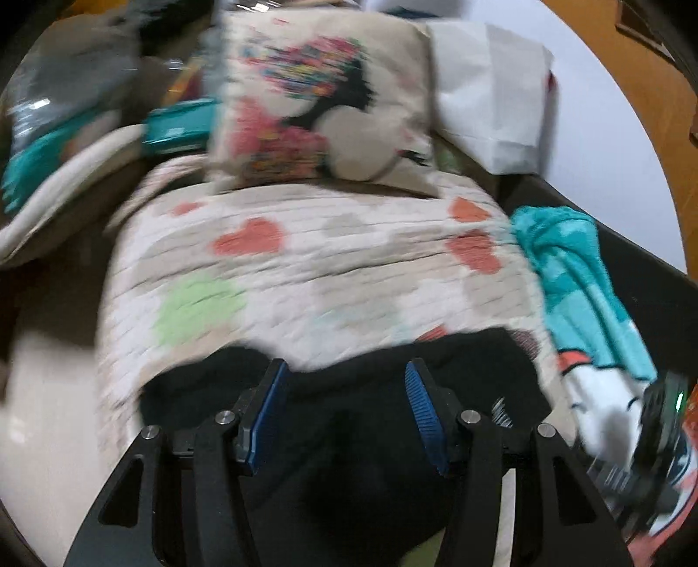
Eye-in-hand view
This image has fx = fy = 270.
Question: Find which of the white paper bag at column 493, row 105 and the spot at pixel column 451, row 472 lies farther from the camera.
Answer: white paper bag at column 493, row 105

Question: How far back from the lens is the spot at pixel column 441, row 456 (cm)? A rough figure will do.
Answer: 7

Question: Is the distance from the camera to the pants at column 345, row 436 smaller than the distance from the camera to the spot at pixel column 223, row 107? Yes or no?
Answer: Yes

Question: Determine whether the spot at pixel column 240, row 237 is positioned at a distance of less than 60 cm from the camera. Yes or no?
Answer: Yes

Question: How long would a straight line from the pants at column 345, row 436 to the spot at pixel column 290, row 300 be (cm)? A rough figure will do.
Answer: 15

